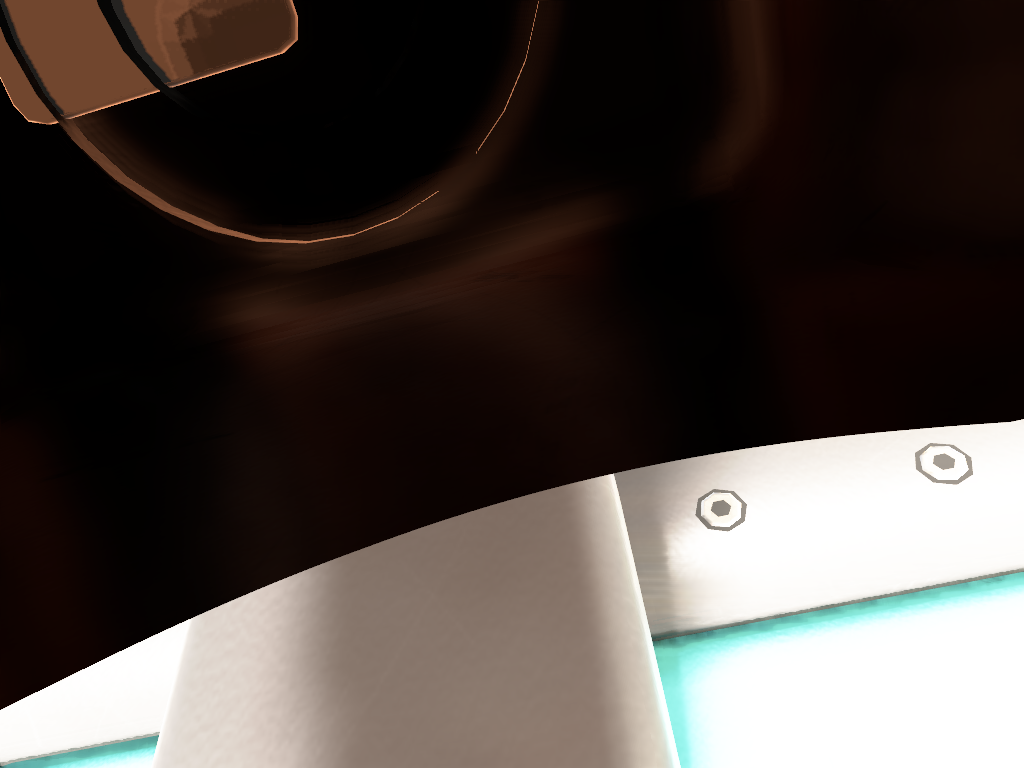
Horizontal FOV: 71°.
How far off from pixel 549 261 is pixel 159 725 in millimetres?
58

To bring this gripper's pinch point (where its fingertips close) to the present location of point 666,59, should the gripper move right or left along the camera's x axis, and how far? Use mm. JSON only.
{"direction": "right", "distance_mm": 18}

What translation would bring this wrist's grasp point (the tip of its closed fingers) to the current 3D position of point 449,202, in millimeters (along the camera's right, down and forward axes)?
(1, 18, -97)

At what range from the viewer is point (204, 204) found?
0.198ft

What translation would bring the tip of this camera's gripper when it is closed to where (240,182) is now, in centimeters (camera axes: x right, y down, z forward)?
(-1.6, 1.7, -9.6)

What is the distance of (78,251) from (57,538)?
0.04 m

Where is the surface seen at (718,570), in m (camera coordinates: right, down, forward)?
(0.019, 0.017, 0.066)

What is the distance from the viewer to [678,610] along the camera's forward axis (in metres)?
0.06

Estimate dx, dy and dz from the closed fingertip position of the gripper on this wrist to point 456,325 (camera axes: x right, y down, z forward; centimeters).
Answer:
(0.3, 3.0, -11.3)

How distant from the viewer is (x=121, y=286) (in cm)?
6.2

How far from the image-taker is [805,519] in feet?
0.22

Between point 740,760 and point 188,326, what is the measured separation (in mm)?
55

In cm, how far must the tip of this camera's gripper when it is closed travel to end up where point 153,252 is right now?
10.0

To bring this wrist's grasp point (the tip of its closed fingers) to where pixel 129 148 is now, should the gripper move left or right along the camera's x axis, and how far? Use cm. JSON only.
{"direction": "left", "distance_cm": 2.5}

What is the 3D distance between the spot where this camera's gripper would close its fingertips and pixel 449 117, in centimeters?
9.9

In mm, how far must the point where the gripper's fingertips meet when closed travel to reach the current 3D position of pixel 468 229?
100

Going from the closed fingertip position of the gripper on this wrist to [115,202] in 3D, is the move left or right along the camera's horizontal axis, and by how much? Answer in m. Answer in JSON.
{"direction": "left", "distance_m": 0.027}
